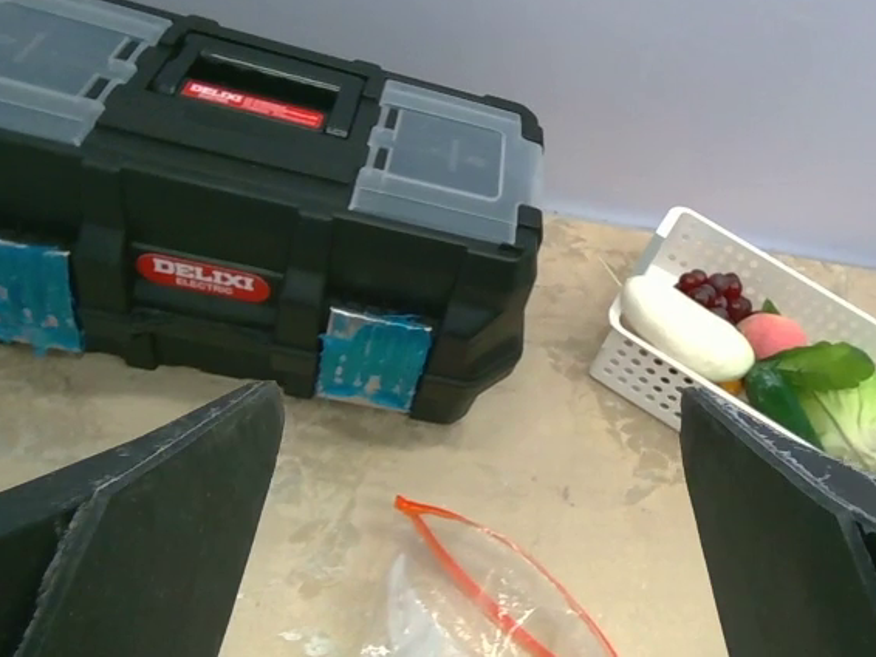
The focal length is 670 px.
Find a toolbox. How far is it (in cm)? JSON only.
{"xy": [203, 178], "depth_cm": 37.7}
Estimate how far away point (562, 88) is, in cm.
67.2
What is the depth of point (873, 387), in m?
0.582
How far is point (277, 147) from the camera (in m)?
0.409
